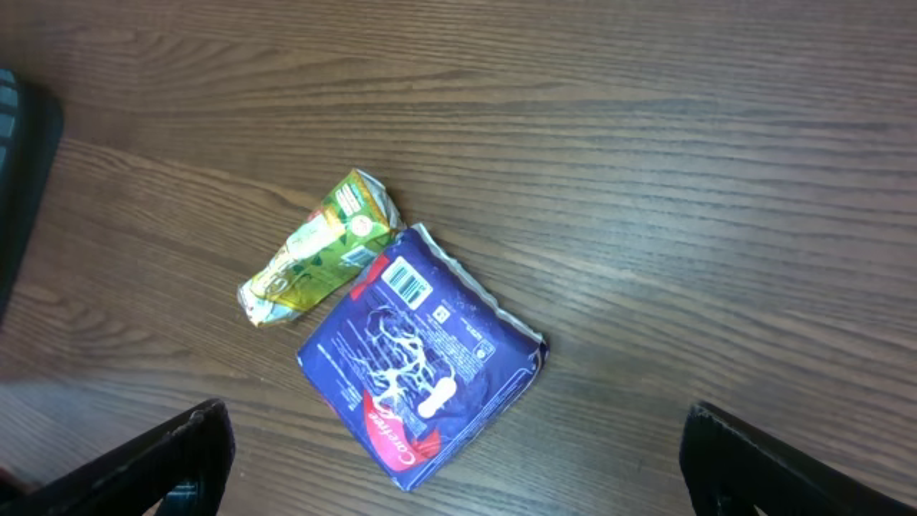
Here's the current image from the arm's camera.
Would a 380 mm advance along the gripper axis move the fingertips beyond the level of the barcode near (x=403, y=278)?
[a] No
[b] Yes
[b]

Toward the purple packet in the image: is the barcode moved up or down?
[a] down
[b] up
[a]

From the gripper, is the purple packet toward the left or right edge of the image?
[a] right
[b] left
[b]

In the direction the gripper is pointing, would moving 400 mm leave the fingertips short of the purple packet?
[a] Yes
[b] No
[b]

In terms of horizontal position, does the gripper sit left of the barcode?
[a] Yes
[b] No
[b]

